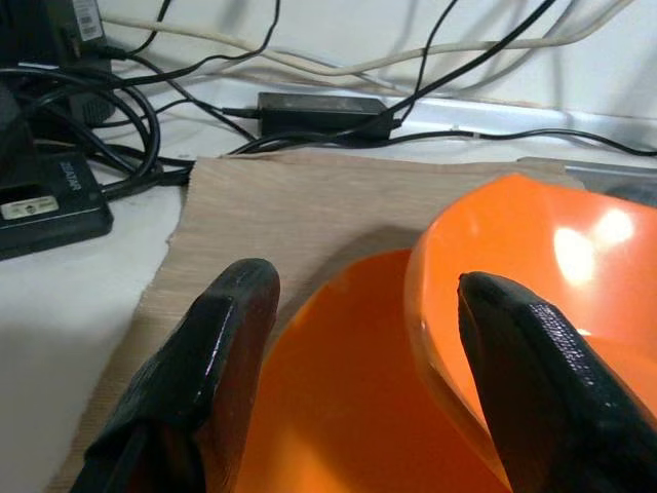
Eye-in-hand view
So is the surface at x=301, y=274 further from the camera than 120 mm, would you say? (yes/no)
yes
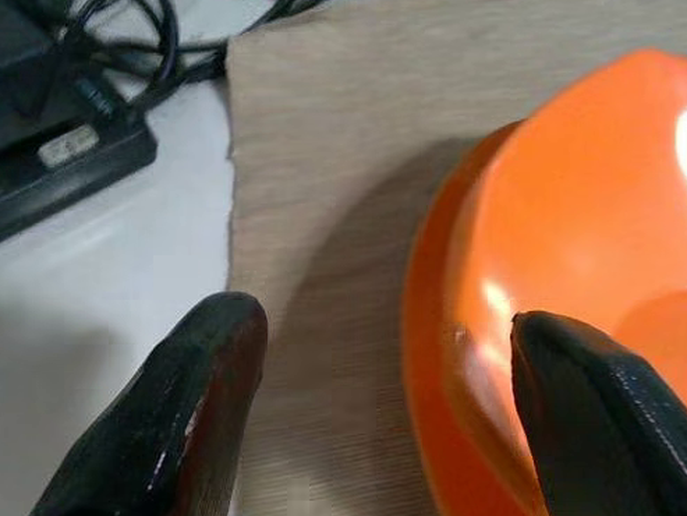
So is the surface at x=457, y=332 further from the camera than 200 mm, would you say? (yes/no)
no
